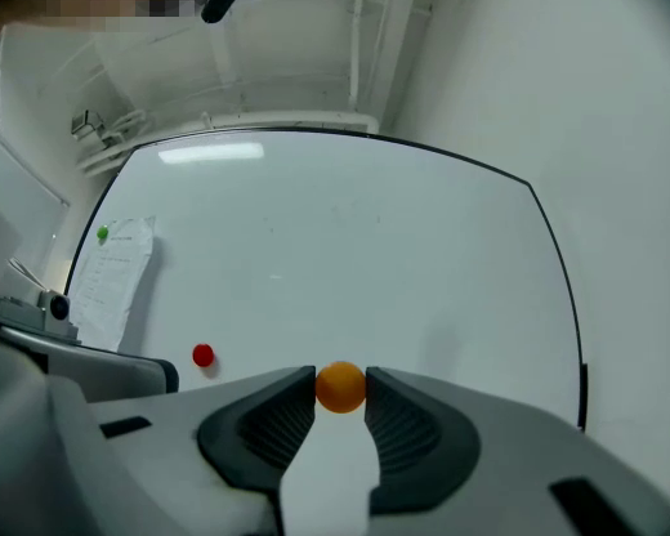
Query: What distance separates pixel (199, 160) from the orange magnet seen at (340, 389)?
Result: 47.3 centimetres
Query: How far away does pixel (465, 175) sit from the point where this was shot?
Result: 40.4 centimetres
Query: Find the distance between the whiteboard seen at (347, 248) and the camera.
Result: 28.7 centimetres
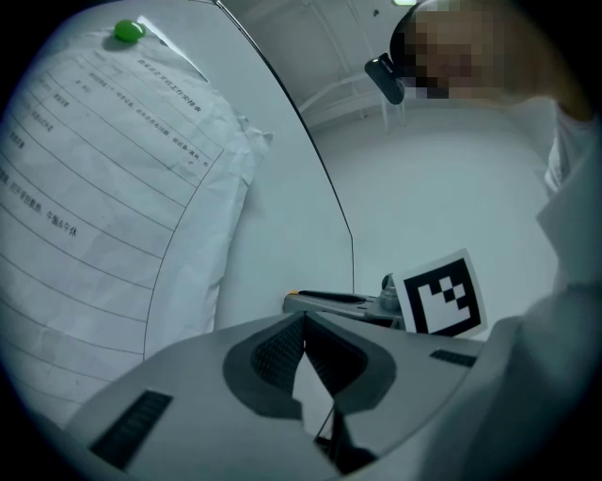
Query: What distance separates pixel (427, 286) from pixel (266, 227)?
Result: 15.8 centimetres
Query: How far away does pixel (326, 133) sit from the point where this was shot?
Result: 176.4 centimetres
Query: Find the distance between pixel (361, 258) and the camera.
Result: 96.4 centimetres
